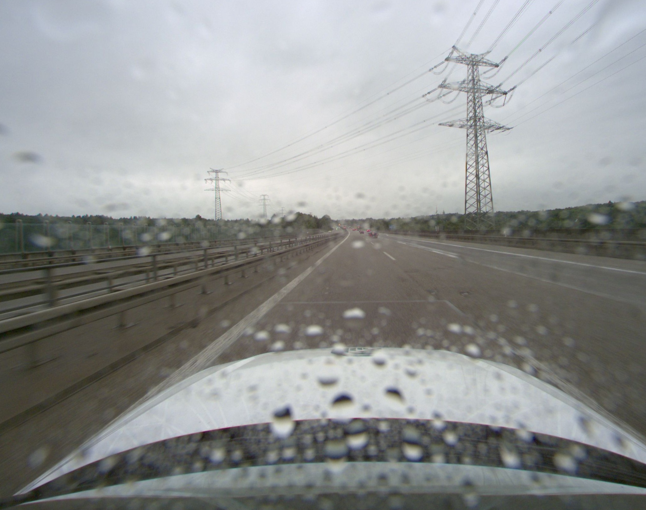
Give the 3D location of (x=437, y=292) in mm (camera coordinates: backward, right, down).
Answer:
(-7410, 2824, 908)

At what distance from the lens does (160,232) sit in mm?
42006

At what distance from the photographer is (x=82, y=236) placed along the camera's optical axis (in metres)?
31.0

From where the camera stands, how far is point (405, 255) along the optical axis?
18757 mm

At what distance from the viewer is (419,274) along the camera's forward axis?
10.5m

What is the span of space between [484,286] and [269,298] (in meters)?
5.59

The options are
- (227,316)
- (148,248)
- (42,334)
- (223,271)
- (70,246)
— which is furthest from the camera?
(148,248)

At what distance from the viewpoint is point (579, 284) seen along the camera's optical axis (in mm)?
7708

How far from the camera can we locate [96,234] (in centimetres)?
3249

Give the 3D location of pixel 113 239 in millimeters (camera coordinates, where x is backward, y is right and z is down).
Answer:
(-34506, -21563, -1753)

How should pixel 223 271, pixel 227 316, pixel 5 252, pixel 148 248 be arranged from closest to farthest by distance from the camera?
pixel 227 316, pixel 223 271, pixel 5 252, pixel 148 248

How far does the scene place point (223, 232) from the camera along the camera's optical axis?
6109 centimetres

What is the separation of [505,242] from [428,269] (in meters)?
22.0

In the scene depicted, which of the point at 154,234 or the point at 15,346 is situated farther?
the point at 154,234

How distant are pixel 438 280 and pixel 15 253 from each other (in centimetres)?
3059

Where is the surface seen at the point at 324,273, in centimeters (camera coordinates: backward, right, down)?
(-1140, 11, 66)

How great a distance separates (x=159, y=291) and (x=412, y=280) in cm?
657

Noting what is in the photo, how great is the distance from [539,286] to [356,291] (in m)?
4.80

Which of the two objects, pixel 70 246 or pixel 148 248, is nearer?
pixel 70 246

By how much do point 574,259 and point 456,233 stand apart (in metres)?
33.2

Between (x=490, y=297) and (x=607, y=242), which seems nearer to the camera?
(x=490, y=297)

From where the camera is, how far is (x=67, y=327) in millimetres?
3914

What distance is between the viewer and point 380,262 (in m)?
14.5
